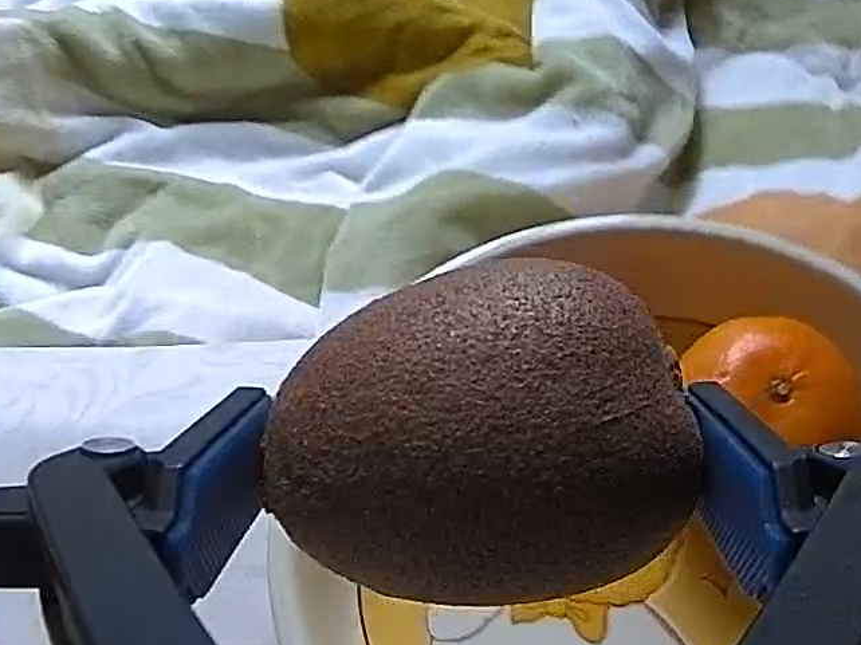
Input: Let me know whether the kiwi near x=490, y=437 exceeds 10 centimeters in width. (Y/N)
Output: N
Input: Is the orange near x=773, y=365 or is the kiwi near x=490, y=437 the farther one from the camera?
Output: The orange
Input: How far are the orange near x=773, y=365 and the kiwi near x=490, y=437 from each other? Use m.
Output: 0.144 meters
